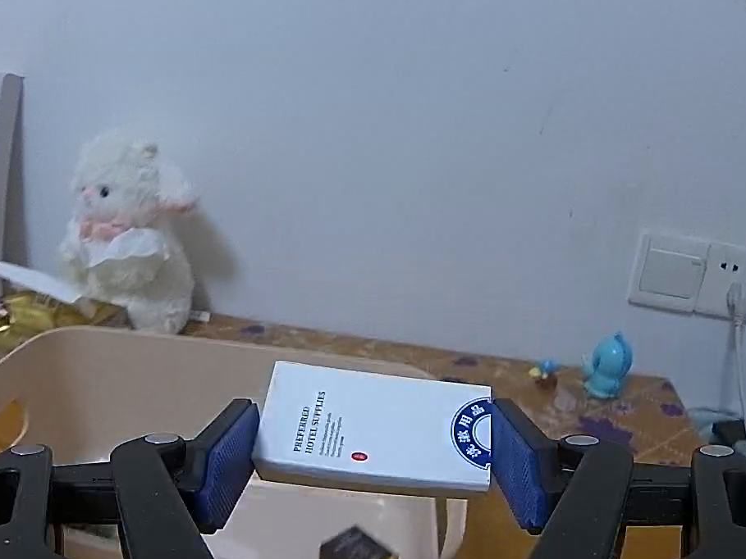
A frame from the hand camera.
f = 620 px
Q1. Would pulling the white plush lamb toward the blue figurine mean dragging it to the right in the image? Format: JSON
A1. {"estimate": "yes"}

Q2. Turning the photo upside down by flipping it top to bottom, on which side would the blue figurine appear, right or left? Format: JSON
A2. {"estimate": "right"}

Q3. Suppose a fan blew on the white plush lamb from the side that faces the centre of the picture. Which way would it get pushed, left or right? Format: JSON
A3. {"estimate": "left"}

